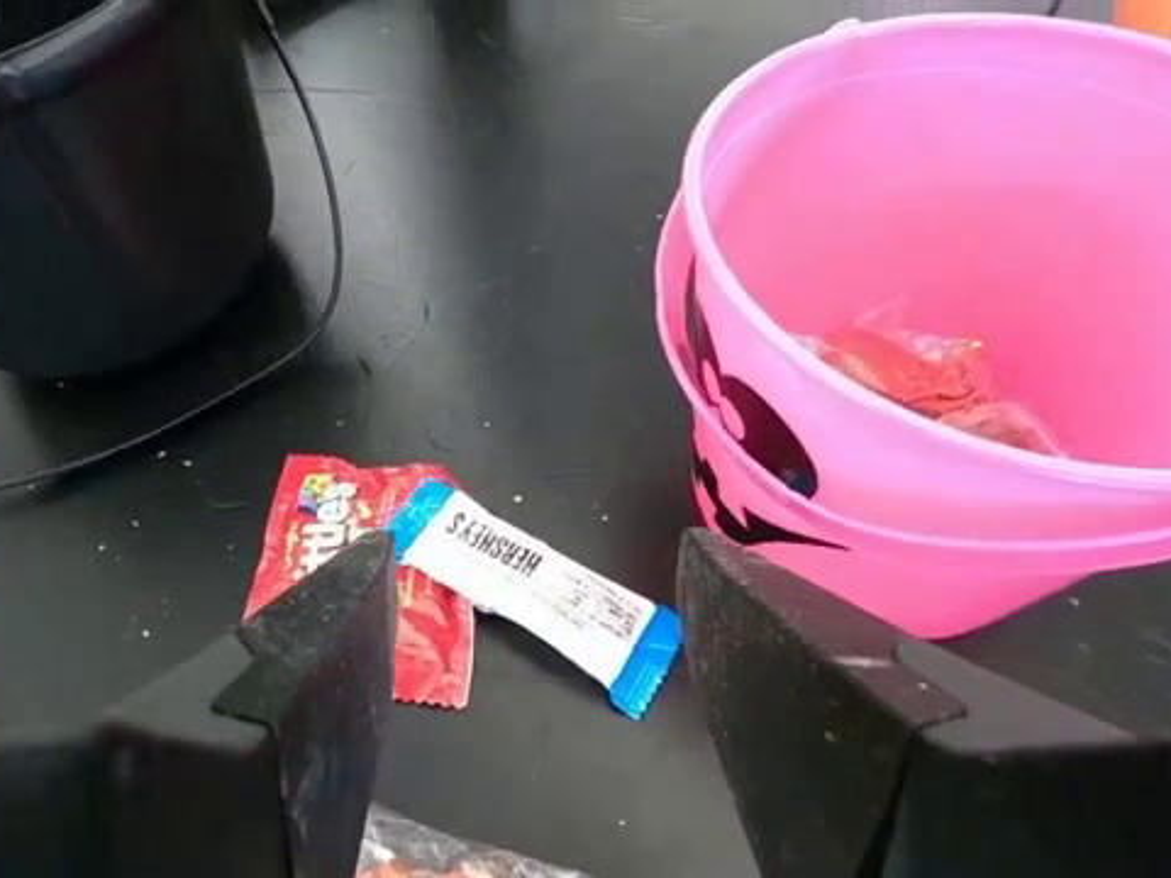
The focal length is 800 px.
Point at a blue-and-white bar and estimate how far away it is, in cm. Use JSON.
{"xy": [542, 593], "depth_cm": 23.5}
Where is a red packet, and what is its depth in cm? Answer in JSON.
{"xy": [293, 532], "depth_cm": 26.1}
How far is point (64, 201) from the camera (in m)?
0.235
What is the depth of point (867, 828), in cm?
6.7
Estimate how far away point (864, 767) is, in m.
0.067
